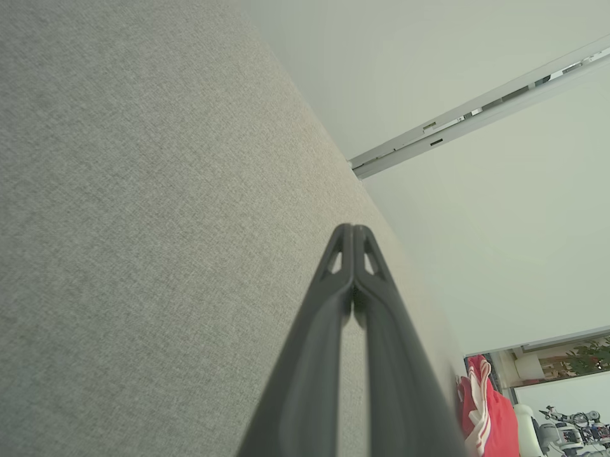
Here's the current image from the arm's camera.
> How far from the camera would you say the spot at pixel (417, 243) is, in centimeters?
It's about 103.0 centimeters away.
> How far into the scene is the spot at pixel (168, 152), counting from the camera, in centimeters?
That's 21.7 centimeters.
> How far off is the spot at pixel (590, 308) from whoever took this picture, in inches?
Its depth is about 39.1 inches.
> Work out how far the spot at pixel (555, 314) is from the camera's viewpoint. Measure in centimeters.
Somewhere near 105.1 centimeters.
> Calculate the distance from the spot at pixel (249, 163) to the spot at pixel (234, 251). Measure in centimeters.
Estimated: 8.6 centimeters.
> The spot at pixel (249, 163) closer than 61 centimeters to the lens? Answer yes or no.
Yes.
